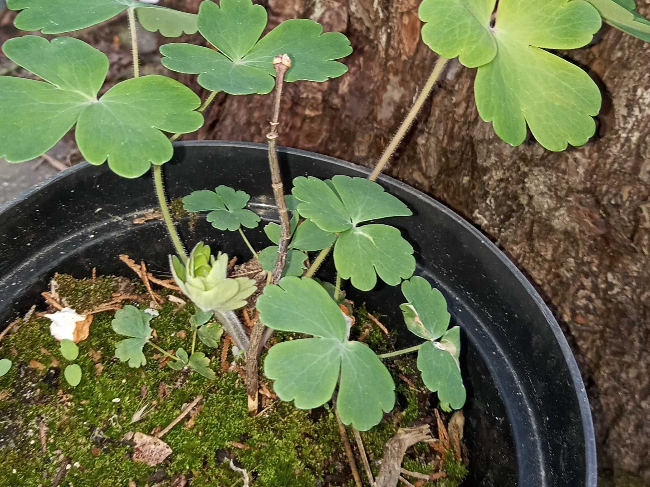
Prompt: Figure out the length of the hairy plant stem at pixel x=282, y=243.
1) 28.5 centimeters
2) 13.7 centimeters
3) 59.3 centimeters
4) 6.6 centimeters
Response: 2

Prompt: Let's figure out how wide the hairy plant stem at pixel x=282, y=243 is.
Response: 0.4 centimeters

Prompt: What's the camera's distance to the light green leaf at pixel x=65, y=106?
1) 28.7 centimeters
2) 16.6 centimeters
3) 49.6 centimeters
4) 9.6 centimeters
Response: 1

